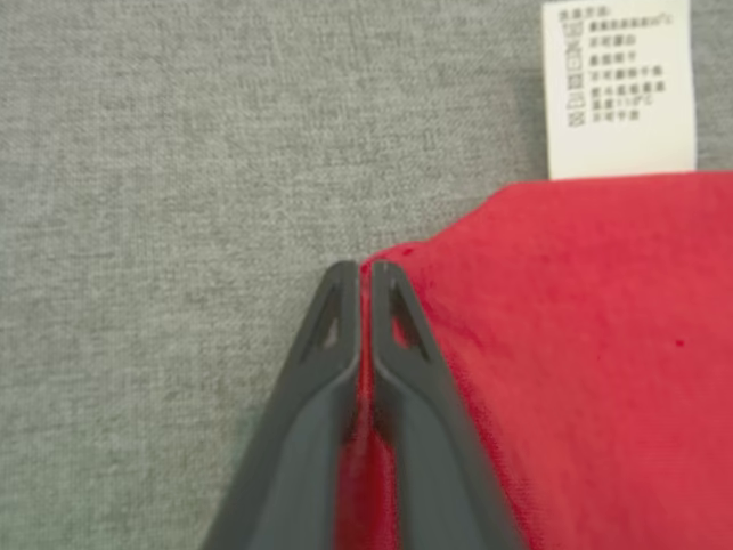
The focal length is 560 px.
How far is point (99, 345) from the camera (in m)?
0.09
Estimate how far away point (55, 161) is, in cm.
10.1
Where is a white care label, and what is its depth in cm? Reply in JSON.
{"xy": [617, 85], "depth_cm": 10.2}
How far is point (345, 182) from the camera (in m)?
0.10
